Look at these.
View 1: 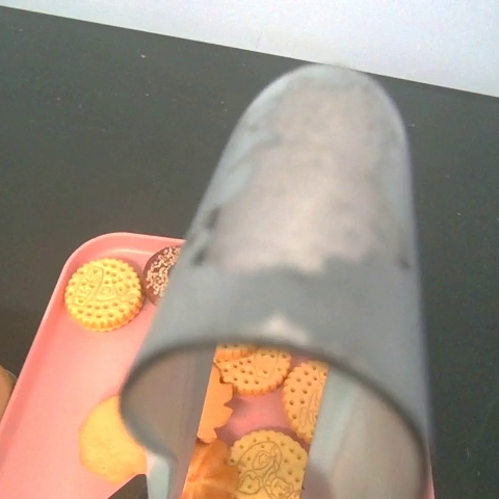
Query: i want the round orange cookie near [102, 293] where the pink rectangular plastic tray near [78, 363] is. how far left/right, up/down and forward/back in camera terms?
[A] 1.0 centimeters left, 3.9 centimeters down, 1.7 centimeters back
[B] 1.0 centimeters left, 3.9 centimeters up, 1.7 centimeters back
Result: [A] 1.0 centimeters left, 3.9 centimeters down, 1.7 centimeters back
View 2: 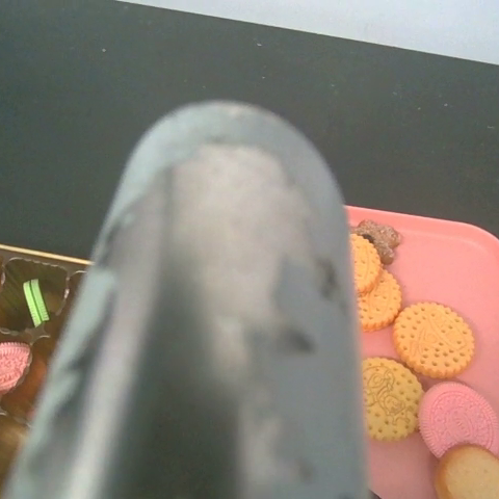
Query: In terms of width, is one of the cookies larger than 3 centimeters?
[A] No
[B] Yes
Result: [B] Yes
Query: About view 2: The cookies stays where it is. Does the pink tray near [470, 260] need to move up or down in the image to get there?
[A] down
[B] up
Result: [A] down
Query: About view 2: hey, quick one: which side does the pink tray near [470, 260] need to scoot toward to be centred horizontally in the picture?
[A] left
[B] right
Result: [A] left
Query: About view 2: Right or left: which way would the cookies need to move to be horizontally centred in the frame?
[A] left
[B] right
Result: [A] left
